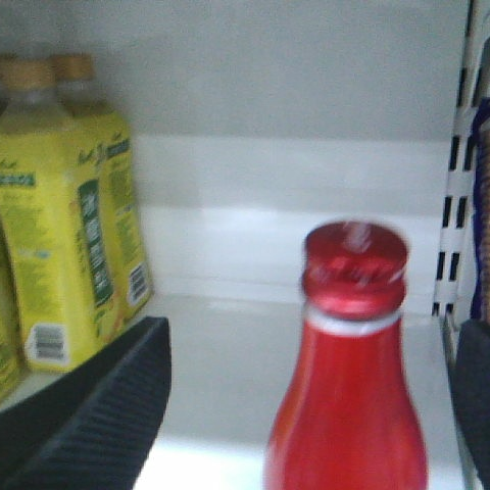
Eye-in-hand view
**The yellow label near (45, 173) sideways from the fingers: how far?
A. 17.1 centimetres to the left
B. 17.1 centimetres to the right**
A. 17.1 centimetres to the left

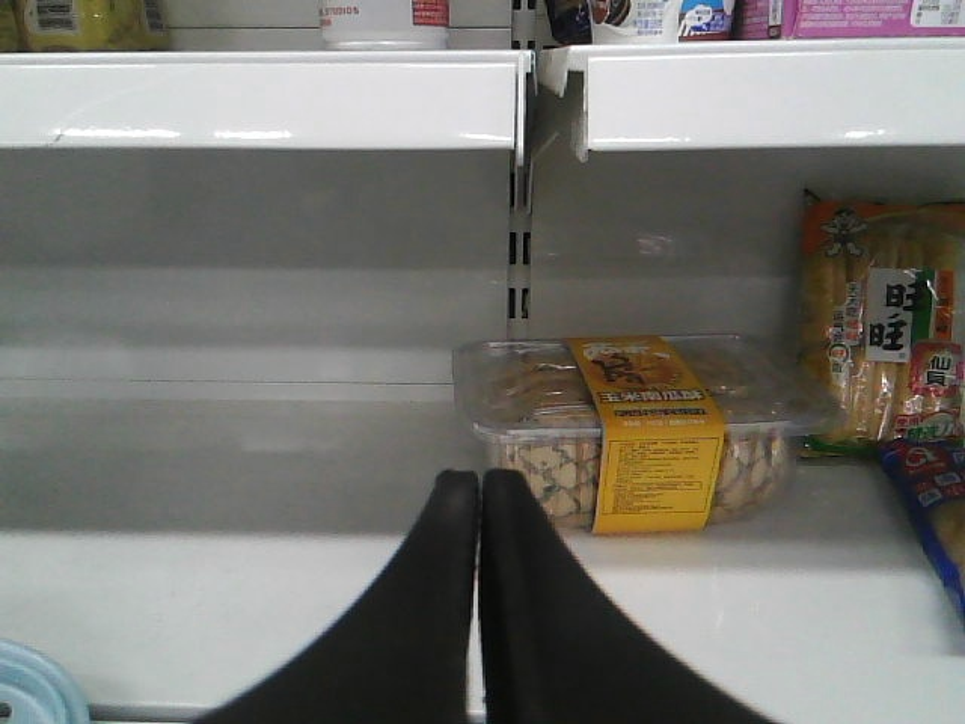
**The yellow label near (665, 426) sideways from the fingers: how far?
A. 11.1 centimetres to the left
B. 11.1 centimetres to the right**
B. 11.1 centimetres to the right

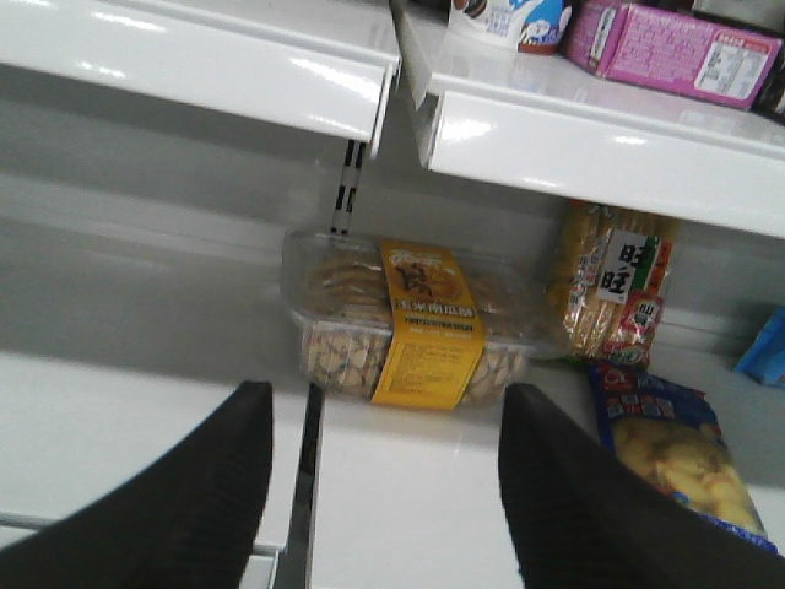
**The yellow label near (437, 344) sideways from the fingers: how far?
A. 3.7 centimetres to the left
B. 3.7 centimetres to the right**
B. 3.7 centimetres to the right

